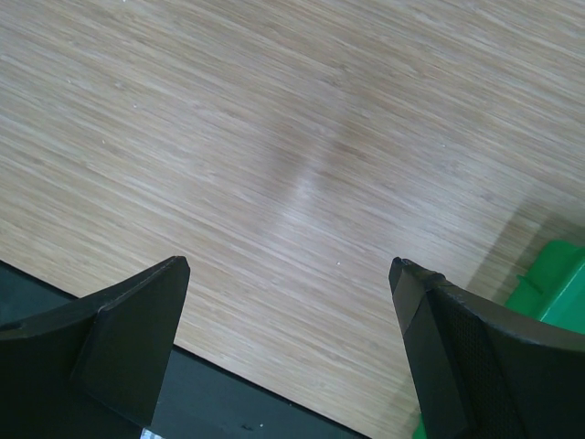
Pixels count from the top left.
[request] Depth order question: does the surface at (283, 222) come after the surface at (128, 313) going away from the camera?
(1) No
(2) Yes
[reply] 2
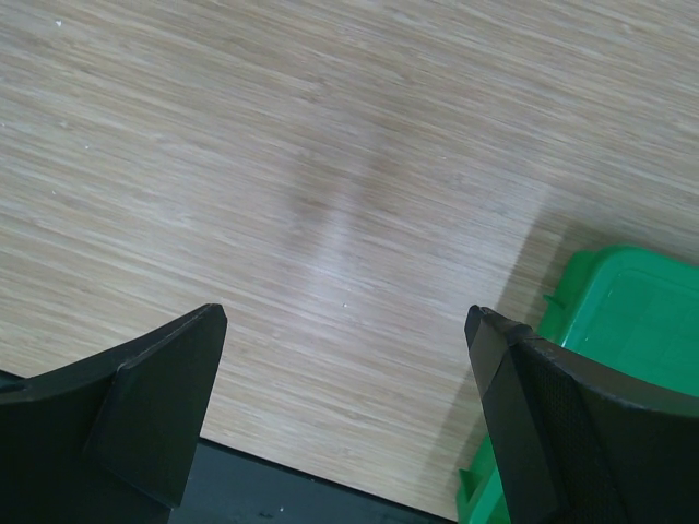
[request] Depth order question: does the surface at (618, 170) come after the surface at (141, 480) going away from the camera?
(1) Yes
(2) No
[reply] 1
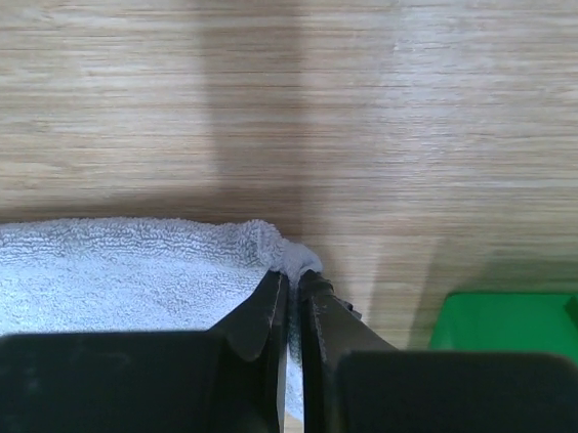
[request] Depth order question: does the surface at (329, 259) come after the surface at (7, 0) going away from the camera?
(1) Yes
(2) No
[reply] 1
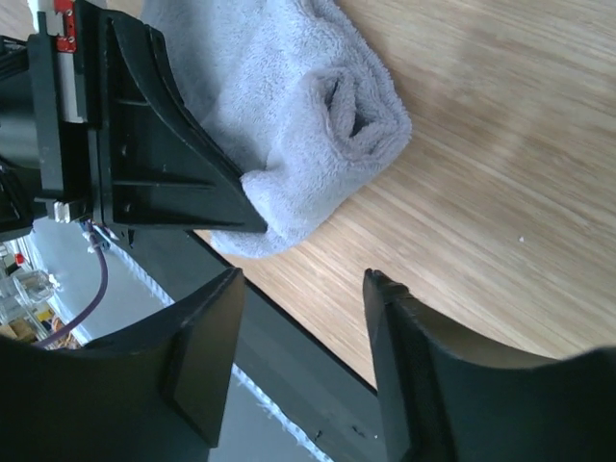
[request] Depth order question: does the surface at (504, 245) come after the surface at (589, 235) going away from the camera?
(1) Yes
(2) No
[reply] 1
